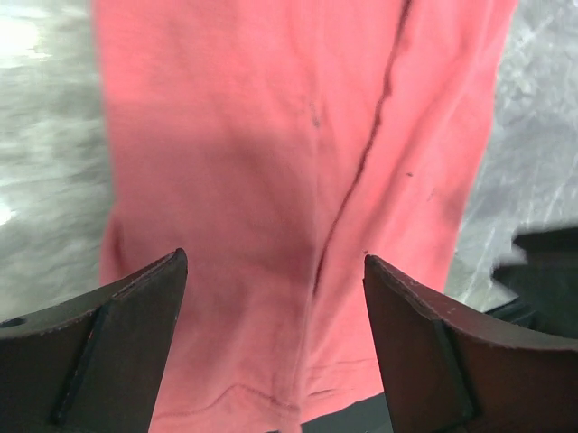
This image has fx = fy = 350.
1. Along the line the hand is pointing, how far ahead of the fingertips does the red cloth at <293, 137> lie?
73 millimeters.
